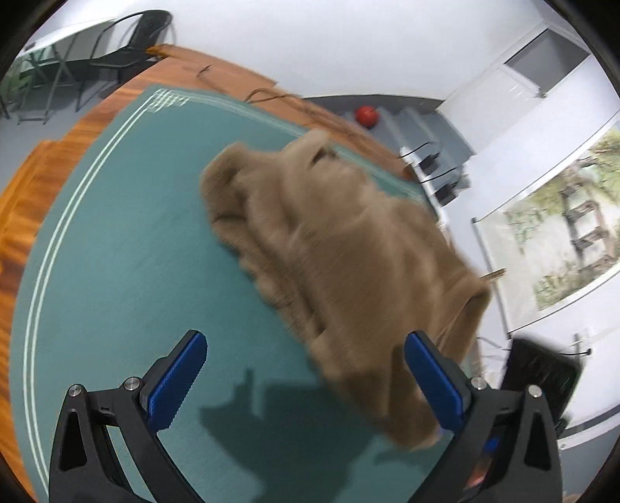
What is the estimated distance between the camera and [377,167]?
1.764ft

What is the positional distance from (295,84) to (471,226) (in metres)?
1.665

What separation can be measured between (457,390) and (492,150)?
182.6 cm

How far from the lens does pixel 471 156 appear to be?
4.200 ft

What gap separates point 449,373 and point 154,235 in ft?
0.861

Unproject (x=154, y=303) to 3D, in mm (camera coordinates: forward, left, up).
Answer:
(186, 138, -38)

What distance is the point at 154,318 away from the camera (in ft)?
0.592

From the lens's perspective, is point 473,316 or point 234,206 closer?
point 473,316

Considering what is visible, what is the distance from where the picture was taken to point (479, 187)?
1.223m

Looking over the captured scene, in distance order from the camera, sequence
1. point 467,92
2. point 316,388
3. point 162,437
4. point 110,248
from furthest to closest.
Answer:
point 467,92
point 316,388
point 110,248
point 162,437

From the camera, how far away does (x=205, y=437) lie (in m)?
0.155

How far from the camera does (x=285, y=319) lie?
246 millimetres

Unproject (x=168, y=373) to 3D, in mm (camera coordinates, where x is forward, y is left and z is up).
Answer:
(72, 51, -42)

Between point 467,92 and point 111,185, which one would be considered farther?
point 467,92

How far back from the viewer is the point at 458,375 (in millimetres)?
68

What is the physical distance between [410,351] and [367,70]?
2.086m

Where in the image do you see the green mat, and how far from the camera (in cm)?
(128, 240), 19.3 cm

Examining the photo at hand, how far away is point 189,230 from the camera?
0.770 feet
